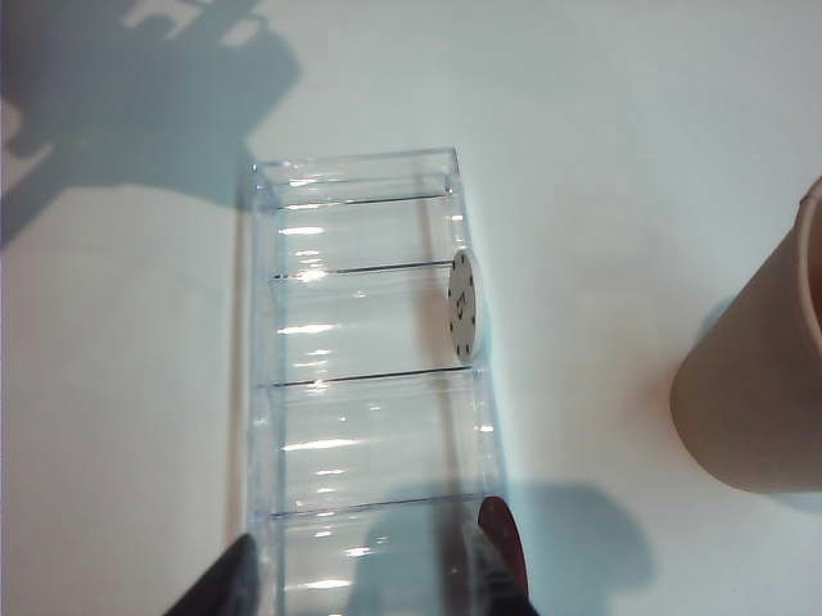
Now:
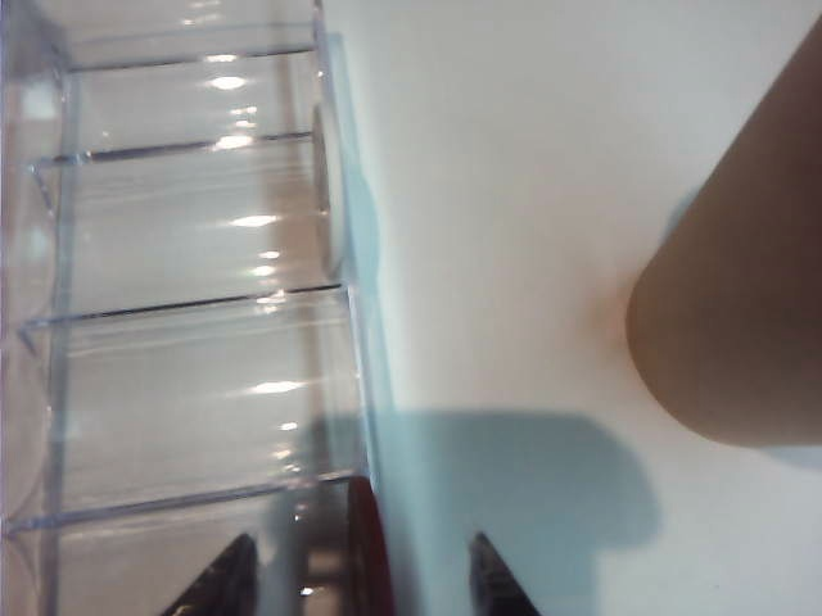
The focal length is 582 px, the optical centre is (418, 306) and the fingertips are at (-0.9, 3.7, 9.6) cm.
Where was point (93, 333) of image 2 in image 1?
[301, 393]
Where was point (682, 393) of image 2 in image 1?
[710, 452]
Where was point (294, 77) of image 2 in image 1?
[430, 215]
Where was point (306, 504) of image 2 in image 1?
[444, 515]
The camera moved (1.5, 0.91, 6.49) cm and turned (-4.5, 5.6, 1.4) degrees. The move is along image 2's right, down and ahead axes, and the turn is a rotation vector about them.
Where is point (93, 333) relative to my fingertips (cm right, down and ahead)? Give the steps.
Same point in image 1: (301, 393)
Lens distortion: small
Without the rotation = (301, 393) rotated by (4.5, -5.6, -1.4) degrees = (243, 352)
Disparity in x = 243 - 93 = 150 px
Pixels from centre = 243 - 418 = -175 px
Depth = (focal length · move right - pixels from centre · move ahead) / disparity = (582 · 1.5 - (-175) · 6.49) / 150 = (873 - (-1135.75)) / 150 = 2008.75 / 150 = 13.4 cm
Right of the camera = (x - centre x) · depth / focal length = (93 - 418) · 13.4 / 582 = -7.5 cm
Down from the camera = (y - centre y) · depth / focal length = (333 - 306) · 13.4 / 582 = 0.6 cm
Offset = (right, down, depth) - fingertips = (-7.5, 0.6, 13.4) - (-0.9, 3.7, 9.6) = (-6.6, -3.1, 3.8) cm
Between the fingers? no
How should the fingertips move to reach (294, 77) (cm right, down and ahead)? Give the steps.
Same point in image 1: (430, 215)
Lens distortion: small
Without the rotation = (430, 215) rotated by (4.5, -5.6, -1.4) degrees = (370, 168)
Disparity in y = 168 - 77 = 91 px
Pixels from centre = 168 - 306 = -138 px
Depth = (focal length · move down - pixels from centre · move ahead) / disparity = (582 · 0.91 - (-138) · 6.49) / 91 = (529.62 - (-895.62)) / 91 = 1425.24 / 91 = 15.7 cm
Right of the camera = (x - centre x) · depth / focal length = (294 - 418) · 15.7 / 582 = -3.3 cm
Down from the camera = (y - centre y) · depth / focal length = (77 - 306) · 15.7 / 582 = -6.2 cm
Offset = (right, down, depth) - fingertips = (-3.3, -6.2, 15.7) - (-0.9, 3.7, 9.6) = (-2.4, -9.9, 6.1) cm
Between the fingers? no
